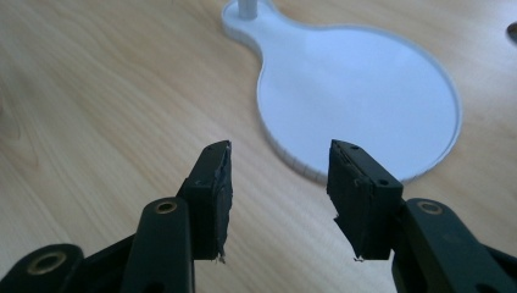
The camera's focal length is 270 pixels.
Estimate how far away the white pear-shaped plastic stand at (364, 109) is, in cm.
21.8
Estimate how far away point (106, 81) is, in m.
0.263
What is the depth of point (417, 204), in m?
0.068
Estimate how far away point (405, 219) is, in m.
0.068
